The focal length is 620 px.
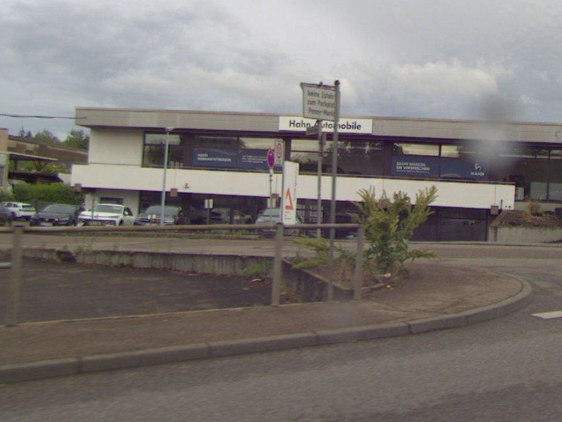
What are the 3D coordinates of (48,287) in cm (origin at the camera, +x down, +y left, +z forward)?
(120, 384, 1110)

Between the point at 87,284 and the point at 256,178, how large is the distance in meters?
24.2

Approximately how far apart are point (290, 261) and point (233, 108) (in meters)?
26.4

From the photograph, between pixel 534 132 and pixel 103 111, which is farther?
pixel 103 111

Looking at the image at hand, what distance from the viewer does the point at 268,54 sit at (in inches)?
449

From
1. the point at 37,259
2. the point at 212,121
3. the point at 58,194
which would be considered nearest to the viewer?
the point at 37,259

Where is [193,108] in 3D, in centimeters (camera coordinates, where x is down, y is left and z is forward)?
(-570, 494, 3639)

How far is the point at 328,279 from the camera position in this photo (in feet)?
25.5

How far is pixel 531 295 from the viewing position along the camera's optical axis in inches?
309

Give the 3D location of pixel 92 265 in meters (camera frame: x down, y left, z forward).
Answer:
(1.07, 3.81, 13.50)

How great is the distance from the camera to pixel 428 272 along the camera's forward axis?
9270 millimetres

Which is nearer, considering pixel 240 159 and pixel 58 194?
pixel 240 159

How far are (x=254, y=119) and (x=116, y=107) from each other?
27.4 feet

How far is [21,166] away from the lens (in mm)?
81228

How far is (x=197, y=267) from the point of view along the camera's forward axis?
43.5ft

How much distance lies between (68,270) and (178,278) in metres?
2.40

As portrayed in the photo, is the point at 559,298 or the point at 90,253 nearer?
the point at 559,298

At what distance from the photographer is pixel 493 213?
2956cm

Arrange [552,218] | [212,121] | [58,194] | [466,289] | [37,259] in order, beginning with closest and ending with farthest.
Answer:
[466,289] < [37,259] < [552,218] < [212,121] < [58,194]

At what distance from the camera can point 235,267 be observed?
12.9 m

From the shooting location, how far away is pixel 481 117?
32122 mm

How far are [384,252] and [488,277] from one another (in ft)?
6.09

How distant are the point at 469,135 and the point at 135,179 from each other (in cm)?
1918
